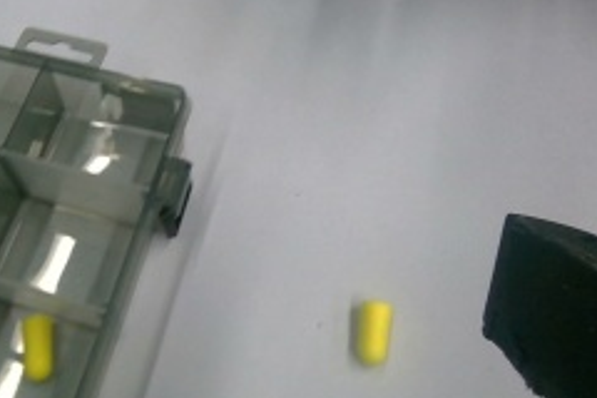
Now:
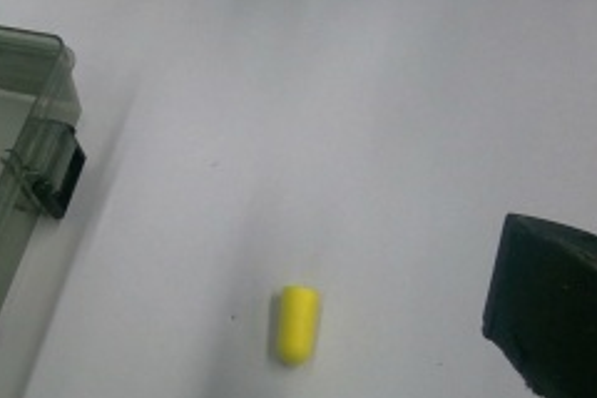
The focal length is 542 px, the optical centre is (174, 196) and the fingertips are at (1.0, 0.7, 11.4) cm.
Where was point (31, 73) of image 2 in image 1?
[151, 114]
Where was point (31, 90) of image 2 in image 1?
[147, 127]
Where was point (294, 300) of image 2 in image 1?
[371, 312]
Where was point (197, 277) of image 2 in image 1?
[288, 290]
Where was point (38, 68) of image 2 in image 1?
[159, 111]
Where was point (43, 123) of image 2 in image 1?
[171, 160]
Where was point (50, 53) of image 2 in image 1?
[172, 100]
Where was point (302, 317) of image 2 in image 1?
[378, 326]
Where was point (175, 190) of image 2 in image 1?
[266, 215]
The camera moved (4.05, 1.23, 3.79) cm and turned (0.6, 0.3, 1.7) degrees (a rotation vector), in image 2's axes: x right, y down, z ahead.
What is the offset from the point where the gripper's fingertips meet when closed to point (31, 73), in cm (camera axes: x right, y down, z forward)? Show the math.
In image 1: (151, 114)
Lens distortion: small
Without the rotation = (151, 114) rotated by (-0.6, -0.3, -1.7) degrees = (146, 121)
Parallax in x = 146 - 31 = 115 px
Pixels from centre = 146 - 174 = -28 px
Depth = (focal length * move right - pixels from centre * move ahead) / parallax = (542 * 4.05 - (-28) * 3.79) / 115 = (2195.1 - (-106.12)) / 115 = 2301.22 / 115 = 20.0 cm
Right of the camera = (x - centre x) * depth / focal length = (31 - 174) * 20.0 / 542 = -5.3 cm
Down from the camera = (y - centre y) * depth / focal length = (73 - 196) * 20.0 / 542 = -4.5 cm
From the fingertips = (right, down, depth) - fingertips = (-5.3, -4.5, 20.0) - (1.0, 0.7, 11.4) = (-6.3, -5.2, 8.6) cm
Between the fingers? no
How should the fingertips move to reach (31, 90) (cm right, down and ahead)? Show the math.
In image 1: (147, 127)
Lens distortion: small
Without the rotation = (147, 127) rotated by (-0.6, -0.3, -1.7) degrees = (142, 134)
Parallax in x = 142 - 31 = 111 px
Pixels from centre = 142 - 174 = -32 px
Depth = (focal length * move right - pixels from centre * move ahead) / parallax = (542 * 4.05 - (-32) * 3.79) / 111 = (2195.1 - (-121.28)) / 111 = 2316.38 / 111 = 20.9 cm
Right of the camera = (x - centre x) * depth / focal length = (31 - 174) * 20.9 / 542 = -5.5 cm
Down from the camera = (y - centre y) * depth / focal length = (90 - 196) * 20.9 / 542 = -4.1 cm
From the fingertips = (right, down, depth) - fingertips = (-5.5, -4.1, 20.9) - (1.0, 0.7, 11.4) = (-6.5, -4.8, 9.5) cm
Between the fingers? no
